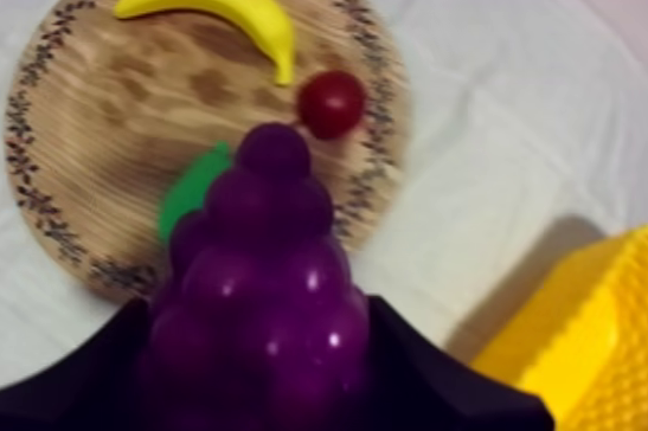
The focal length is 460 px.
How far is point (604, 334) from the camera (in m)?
0.33
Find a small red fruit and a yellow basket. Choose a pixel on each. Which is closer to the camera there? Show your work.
Small red fruit: pixel (332, 97), depth: about 28.7 cm
Yellow basket: pixel (572, 351), depth: about 32.4 cm
Depths: 28.7 < 32.4
Closer: small red fruit
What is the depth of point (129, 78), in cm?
31.7
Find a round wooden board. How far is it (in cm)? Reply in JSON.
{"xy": [141, 88], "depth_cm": 31.7}
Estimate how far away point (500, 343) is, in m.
0.30
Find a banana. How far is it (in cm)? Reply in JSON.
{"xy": [277, 40], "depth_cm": 30.4}
